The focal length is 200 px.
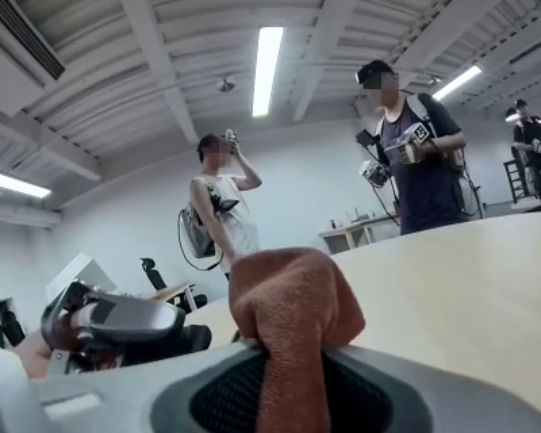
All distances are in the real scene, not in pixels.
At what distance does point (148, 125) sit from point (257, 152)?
70.77 inches

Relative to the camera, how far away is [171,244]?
3144 millimetres

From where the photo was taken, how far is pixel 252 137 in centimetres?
344.6

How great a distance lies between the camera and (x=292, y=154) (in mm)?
3500

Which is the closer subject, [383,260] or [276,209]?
[383,260]

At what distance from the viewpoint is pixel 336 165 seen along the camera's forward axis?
3.563 metres

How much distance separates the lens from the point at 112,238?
3059mm

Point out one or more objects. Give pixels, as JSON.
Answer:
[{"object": "cloth", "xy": [291, 294]}]

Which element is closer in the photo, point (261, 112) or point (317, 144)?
point (261, 112)

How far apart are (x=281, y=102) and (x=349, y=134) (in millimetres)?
1421

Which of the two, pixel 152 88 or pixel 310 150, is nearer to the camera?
pixel 152 88

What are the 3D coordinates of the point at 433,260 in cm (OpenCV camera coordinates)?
(31.5, 7.9, 31.5)

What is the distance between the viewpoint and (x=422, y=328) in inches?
6.29

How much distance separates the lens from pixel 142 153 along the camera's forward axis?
3.252 metres

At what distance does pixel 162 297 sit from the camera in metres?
1.568

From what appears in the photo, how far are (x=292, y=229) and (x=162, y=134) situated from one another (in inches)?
107.60

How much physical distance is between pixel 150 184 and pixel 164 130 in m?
0.915

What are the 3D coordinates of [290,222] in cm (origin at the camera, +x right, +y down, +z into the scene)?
(32.0, 9.8, 333.6)
